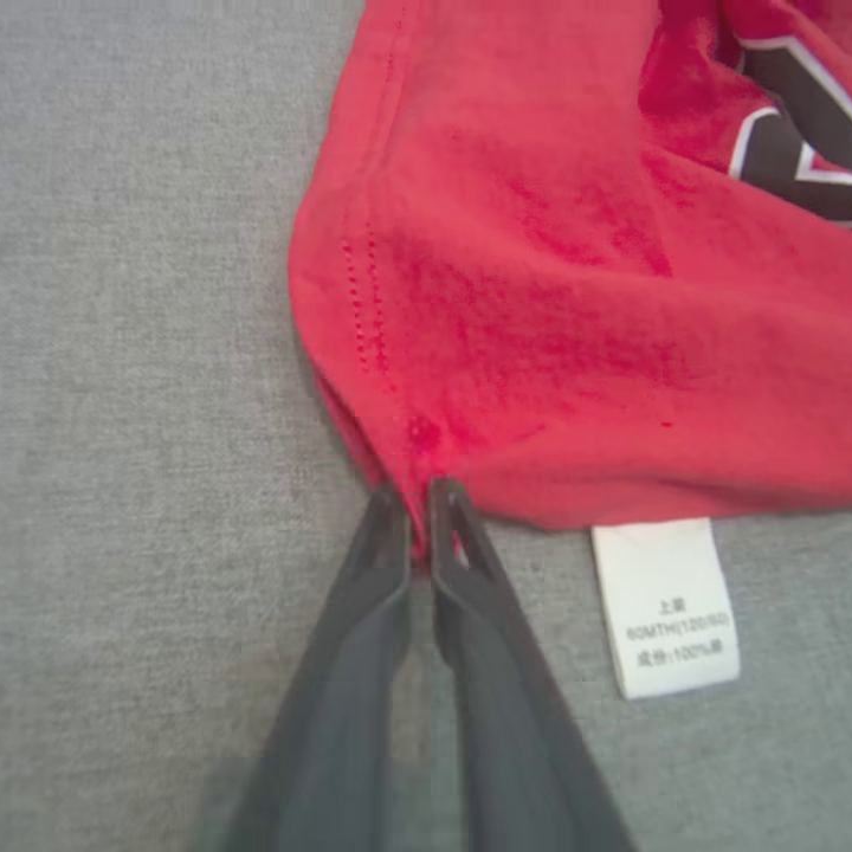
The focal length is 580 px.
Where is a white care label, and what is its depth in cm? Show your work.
Pixel: (667, 606)
Edges: (653, 523), (682, 692)
Apparent span = √((682 - 653)² + (692 - 523)²) = 171 px
Real span ≈ 3.2 cm
Distance from the camera = focal length × real span / apparent span = 580 × 3.2 / 171 = 10.9 cm
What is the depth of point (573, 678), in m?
0.103
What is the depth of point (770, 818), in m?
0.101
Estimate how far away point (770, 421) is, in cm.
11.9
